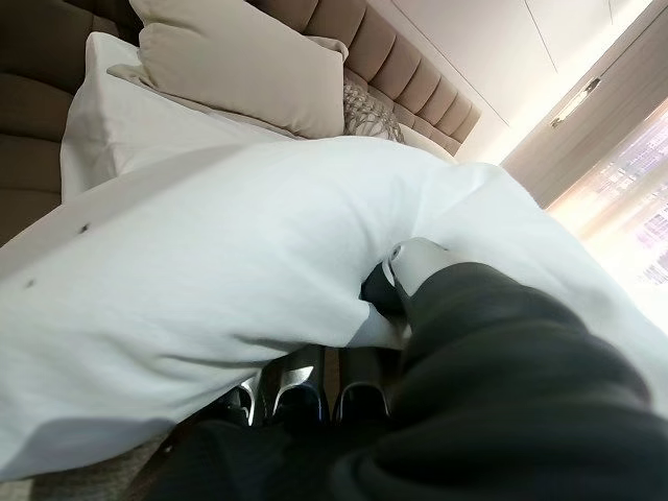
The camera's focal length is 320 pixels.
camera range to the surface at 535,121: 222.4 centimeters
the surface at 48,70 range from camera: 69.7 centimeters
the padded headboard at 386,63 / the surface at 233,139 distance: 86.1 centimeters
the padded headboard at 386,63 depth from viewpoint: 122.4 centimeters
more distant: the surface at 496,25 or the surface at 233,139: the surface at 496,25
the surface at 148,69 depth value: 63.7 centimeters
